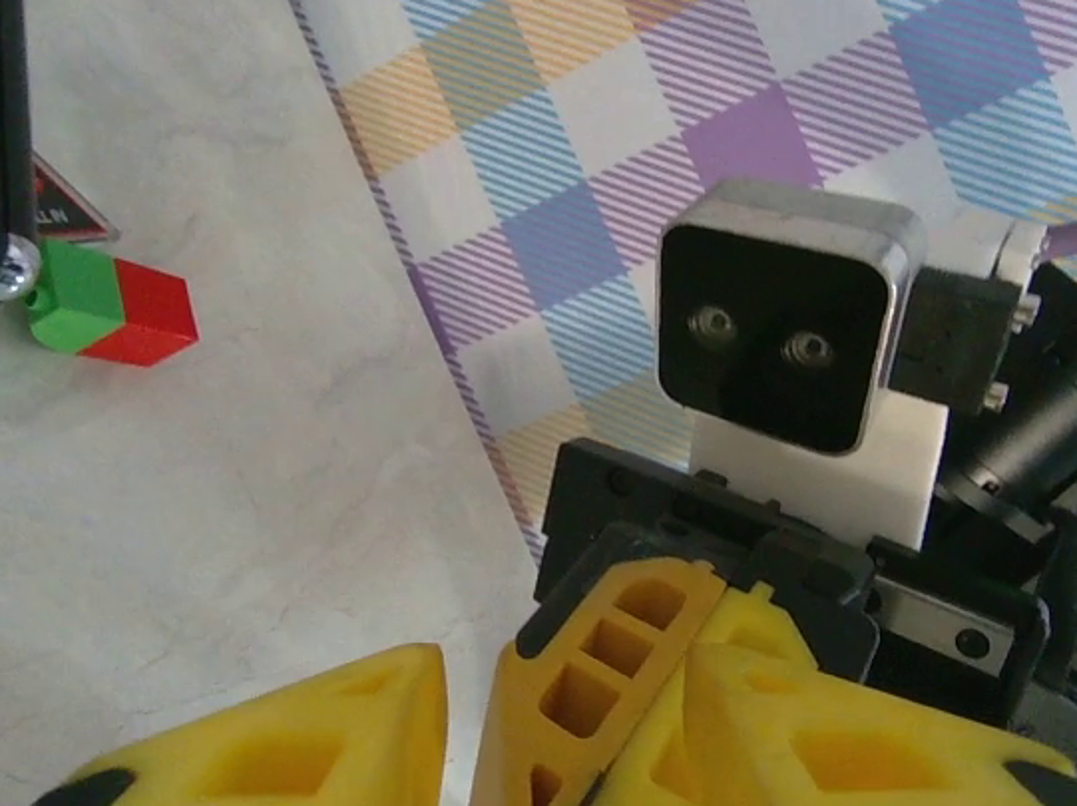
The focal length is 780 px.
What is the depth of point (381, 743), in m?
0.07
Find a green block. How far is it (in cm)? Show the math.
Position in the image: (76, 299)
Opposite edges: (65, 350), (90, 250)
Apparent size = sqrt((90 - 65)**2 + (350 - 250)**2) = 103 px
Physical size ~ 4.2 cm
Depth = focal length * physical size / apparent size = 780 * 4.2 / 103 = 31.8 cm
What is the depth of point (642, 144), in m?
0.66
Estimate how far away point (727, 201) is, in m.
0.14
